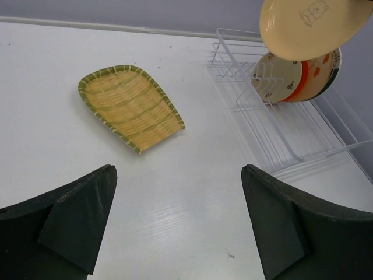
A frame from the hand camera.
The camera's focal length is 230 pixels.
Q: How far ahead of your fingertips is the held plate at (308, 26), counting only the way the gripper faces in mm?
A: Around 365 millimeters
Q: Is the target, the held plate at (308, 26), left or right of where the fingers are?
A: Right
